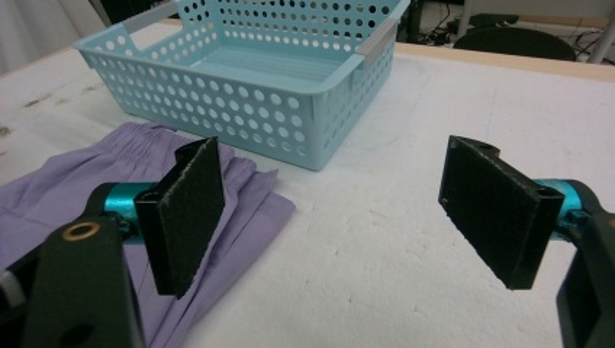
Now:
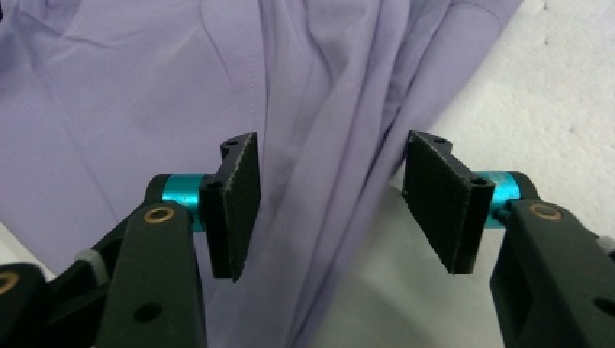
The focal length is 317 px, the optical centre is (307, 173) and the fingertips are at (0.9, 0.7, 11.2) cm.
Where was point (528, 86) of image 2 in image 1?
[293, 255]
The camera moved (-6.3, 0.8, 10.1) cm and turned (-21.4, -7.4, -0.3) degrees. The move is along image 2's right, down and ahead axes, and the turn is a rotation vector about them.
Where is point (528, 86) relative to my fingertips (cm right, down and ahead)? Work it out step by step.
Match in image 1: (293, 255)
Lens distortion: small
Without the rotation = (293, 255) rotated by (21.4, 7.4, 0.3) degrees = (334, 135)
Parallax in x = 334 - 528 = -194 px
Pixels from centre = 334 - 307 = 27 px
Depth = (focal length * move right - pixels from centre * move ahead) / parallax = (317 * (-6.3) - 27 * 10.1) / (-194) = (-1997.1 - 272.7) / (-194) = -2269.8 / (-194) = 11.7 cm
Right of the camera ≈ 8.3 cm
Down from the camera ≈ -3.3 cm
Offset = (right, down, depth) - fingertips = (8.3, -3.3, 11.7) - (0.9, 0.7, 11.2) = (7.4, -4.0, 0.5) cm
Between the fingers? no
